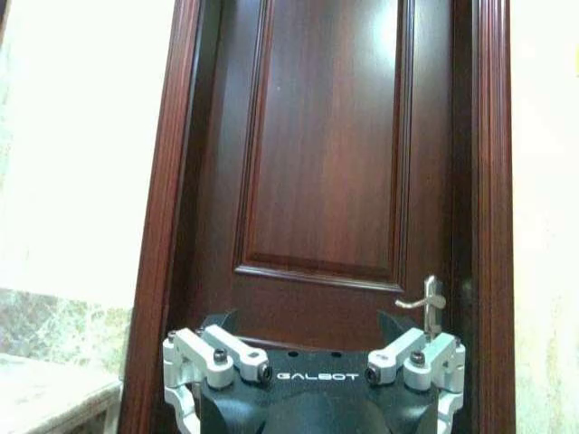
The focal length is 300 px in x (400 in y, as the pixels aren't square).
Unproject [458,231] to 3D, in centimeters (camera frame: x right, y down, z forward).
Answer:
(41.7, 1.9, 73.9)

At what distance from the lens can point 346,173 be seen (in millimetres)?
798

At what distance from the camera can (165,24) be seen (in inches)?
30.81

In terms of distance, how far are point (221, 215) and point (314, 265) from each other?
267mm

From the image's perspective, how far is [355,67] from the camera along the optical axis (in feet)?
2.77

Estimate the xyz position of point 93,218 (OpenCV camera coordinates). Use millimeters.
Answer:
(-490, -5, 721)

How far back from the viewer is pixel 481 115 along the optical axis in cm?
69.5

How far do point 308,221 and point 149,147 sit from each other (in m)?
0.43

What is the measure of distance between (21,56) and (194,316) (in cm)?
68.2

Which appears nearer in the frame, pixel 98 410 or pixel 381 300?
pixel 98 410

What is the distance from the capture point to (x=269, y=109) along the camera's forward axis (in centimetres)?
83.1

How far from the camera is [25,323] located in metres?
0.68

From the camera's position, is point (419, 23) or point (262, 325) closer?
point (262, 325)

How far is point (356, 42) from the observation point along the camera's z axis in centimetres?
85.4

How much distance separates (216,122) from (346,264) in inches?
18.20

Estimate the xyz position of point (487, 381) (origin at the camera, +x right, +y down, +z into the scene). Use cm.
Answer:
(40.4, 25.0, 60.7)

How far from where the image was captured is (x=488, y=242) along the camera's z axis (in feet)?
2.12

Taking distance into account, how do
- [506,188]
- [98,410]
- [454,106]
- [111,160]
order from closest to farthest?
[98,410], [506,188], [111,160], [454,106]

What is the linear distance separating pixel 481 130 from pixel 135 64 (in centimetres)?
87.6

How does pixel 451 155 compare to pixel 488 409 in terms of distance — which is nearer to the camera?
pixel 488 409

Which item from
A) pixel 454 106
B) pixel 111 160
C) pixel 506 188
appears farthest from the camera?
pixel 454 106

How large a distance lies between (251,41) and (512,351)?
0.87m

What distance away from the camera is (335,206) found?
0.79m
